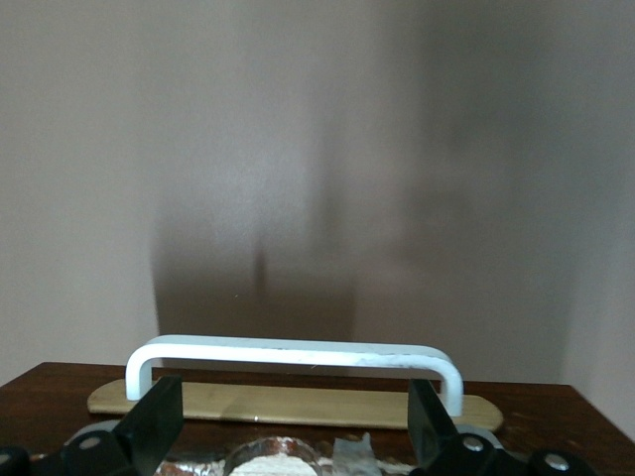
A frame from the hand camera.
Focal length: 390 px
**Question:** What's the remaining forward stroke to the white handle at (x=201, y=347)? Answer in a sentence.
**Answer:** Looking down the gripper's axis, the fingertips are behind the white handle at (x=201, y=347) by 0.021 metres.

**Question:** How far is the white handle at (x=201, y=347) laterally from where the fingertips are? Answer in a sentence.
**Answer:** I need to move sideways to line up with the white handle at (x=201, y=347), and the move is 0.047 metres to the left.

